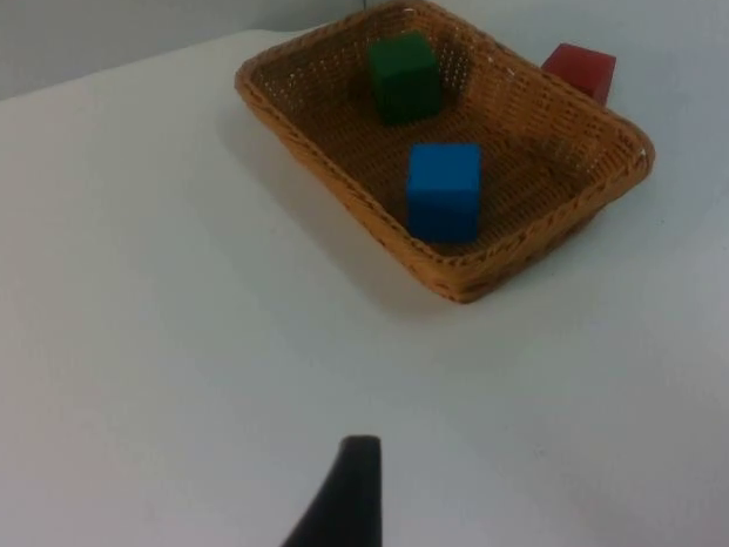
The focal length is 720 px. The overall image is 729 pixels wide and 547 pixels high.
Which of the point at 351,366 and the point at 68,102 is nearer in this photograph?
the point at 351,366

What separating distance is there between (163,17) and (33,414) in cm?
41.2

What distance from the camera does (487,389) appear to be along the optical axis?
0.451m

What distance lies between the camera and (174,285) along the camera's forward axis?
525 mm

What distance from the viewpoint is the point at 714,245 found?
51.6 cm

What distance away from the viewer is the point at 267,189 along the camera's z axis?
0.586 metres

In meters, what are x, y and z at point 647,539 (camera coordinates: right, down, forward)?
(0.151, 0.142, 0.385)

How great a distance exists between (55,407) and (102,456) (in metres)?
0.052

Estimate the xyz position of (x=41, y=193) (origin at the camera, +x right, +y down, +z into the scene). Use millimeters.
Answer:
(-266, -66, 601)

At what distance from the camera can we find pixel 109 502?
41.9 cm

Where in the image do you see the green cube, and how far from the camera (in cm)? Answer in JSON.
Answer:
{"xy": [405, 78], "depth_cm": 57.8}

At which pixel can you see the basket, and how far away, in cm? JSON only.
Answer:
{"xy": [323, 168], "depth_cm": 50.1}

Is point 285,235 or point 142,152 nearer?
point 285,235

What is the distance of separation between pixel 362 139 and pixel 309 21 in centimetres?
23.1

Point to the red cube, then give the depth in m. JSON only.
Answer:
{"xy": [581, 71], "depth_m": 0.577}

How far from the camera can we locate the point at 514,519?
15.60 inches

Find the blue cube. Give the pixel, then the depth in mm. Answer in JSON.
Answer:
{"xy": [445, 189], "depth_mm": 480}

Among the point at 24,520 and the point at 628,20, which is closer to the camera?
the point at 24,520

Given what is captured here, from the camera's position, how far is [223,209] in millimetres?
574

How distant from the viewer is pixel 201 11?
712mm

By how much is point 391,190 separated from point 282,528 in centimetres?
26.8
